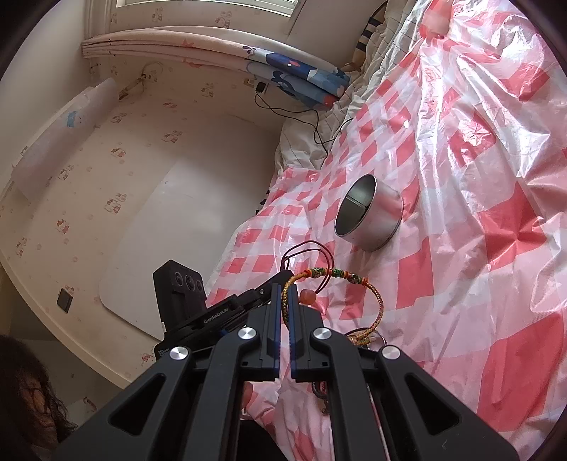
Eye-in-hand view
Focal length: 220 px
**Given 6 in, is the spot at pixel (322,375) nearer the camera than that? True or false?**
True.

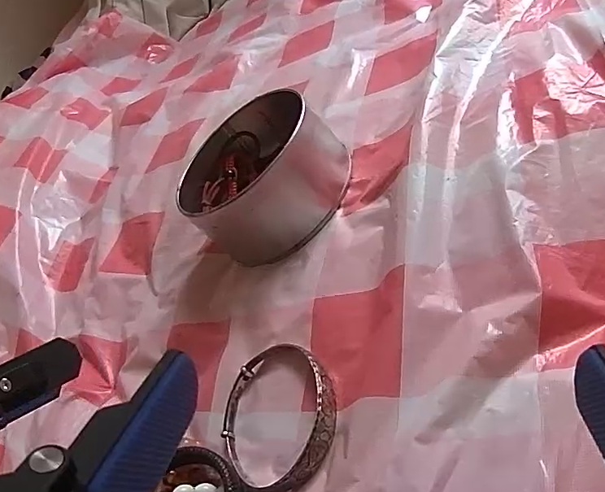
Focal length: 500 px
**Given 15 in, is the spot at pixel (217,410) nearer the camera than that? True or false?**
True.

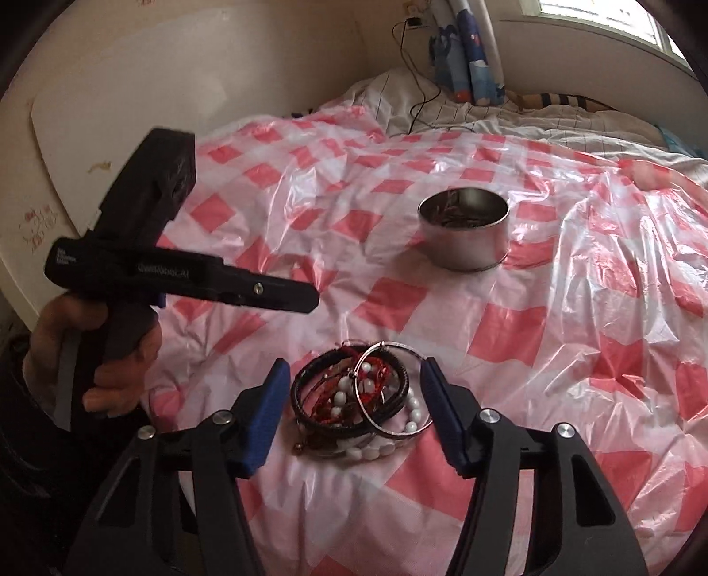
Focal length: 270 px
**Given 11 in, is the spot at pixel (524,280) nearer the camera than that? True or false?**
True.

